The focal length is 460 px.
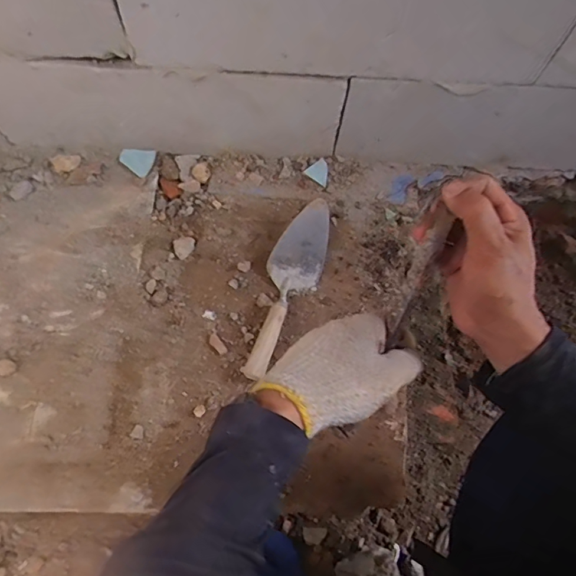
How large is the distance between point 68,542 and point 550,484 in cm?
70.9

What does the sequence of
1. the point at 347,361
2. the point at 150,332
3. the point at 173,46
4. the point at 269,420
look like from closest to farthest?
the point at 269,420 < the point at 347,361 < the point at 173,46 < the point at 150,332

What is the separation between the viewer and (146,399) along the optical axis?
0.691 m

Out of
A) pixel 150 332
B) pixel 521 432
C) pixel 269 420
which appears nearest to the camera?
pixel 269 420

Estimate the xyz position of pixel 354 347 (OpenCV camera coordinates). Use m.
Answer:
(0.052, 0.047, 0.356)

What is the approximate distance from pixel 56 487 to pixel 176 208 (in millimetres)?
480

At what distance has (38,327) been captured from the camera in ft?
2.390

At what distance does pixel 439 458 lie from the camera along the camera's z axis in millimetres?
796

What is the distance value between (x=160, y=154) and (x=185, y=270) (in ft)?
0.785

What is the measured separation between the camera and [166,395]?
696 millimetres

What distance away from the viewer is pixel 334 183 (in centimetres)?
84.7

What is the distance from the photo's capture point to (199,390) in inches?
27.65

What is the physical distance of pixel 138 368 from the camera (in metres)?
0.708

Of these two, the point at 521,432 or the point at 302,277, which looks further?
the point at 302,277

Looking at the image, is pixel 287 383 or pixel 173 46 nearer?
pixel 287 383

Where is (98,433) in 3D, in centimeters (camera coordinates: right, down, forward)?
(-27.7, 21.3, 66.5)

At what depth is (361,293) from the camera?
77.6 centimetres

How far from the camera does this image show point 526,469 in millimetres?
460

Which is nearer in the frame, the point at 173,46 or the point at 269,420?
the point at 269,420

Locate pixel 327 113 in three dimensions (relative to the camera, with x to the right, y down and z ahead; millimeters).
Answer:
(66, -294, 764)

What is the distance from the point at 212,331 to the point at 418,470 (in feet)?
1.388

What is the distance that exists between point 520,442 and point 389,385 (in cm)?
19.8

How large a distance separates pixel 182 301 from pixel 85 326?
0.155 m
